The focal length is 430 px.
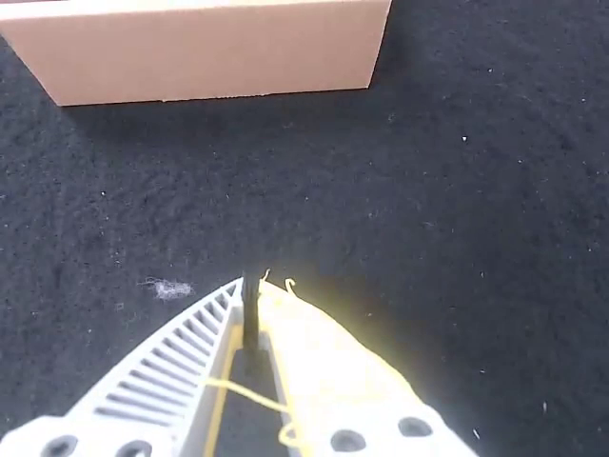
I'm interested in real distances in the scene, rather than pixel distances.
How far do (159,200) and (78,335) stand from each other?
0.201 ft

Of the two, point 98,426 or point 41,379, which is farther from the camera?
point 41,379

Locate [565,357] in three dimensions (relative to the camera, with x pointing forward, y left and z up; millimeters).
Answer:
(162, -102, -50)

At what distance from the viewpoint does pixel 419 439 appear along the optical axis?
0.239 ft

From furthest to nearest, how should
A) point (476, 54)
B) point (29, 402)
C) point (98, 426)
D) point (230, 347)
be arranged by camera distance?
point (476, 54)
point (29, 402)
point (230, 347)
point (98, 426)

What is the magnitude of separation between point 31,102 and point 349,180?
0.15m

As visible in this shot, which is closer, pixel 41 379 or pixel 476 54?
pixel 41 379

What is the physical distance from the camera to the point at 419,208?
0.19 meters

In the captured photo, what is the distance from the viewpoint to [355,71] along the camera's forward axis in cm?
20.4

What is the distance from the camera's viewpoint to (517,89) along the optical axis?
0.692ft

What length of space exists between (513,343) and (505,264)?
0.03 meters

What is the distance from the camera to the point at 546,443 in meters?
0.15

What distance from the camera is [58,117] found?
20.3cm

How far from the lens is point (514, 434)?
152 mm

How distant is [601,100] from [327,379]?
0.21m

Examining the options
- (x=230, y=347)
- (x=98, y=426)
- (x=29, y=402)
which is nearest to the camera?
(x=98, y=426)

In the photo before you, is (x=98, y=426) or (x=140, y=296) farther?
(x=140, y=296)

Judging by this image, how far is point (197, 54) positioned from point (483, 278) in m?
0.15

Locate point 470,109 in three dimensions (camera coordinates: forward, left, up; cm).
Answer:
(20.6, -8.4, 5.4)

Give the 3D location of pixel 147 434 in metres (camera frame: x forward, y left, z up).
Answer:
(0.071, 0.024, -0.034)

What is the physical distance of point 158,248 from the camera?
17.8 cm

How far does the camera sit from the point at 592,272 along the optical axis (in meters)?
0.17

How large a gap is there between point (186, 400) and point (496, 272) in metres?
0.14
